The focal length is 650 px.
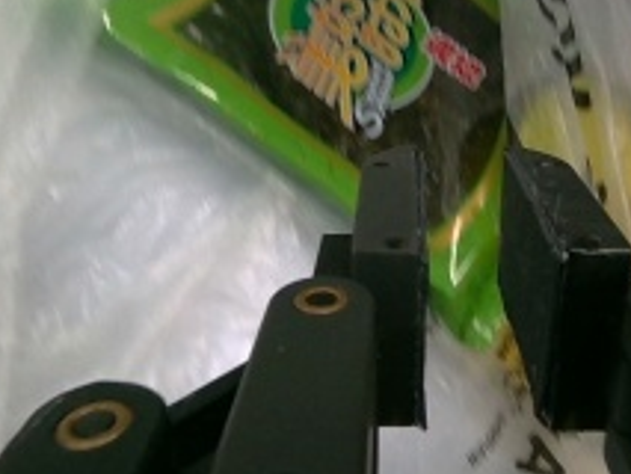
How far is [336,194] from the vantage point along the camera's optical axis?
0.163 metres

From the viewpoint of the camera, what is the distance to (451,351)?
0.177 m

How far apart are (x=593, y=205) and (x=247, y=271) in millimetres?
107

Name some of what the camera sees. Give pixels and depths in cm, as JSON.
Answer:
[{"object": "green printed seaweed packet", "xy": [348, 45], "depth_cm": 18.2}]

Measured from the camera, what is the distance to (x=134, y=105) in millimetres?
180

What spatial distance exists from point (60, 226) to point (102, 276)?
0.016 metres

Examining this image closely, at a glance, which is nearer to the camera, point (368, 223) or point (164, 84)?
point (368, 223)

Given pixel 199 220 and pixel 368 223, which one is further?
pixel 199 220

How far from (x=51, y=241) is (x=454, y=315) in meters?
0.102

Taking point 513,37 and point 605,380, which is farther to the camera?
point 513,37

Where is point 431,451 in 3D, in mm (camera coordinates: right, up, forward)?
(30, -55, 168)

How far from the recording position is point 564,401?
82 millimetres

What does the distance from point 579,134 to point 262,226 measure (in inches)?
4.06

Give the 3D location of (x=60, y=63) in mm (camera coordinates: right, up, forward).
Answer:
(-67, 46, 177)

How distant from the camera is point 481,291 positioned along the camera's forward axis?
6.72 inches

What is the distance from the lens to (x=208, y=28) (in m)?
0.167

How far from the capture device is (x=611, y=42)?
0.671 feet

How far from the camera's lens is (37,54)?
0.176 meters
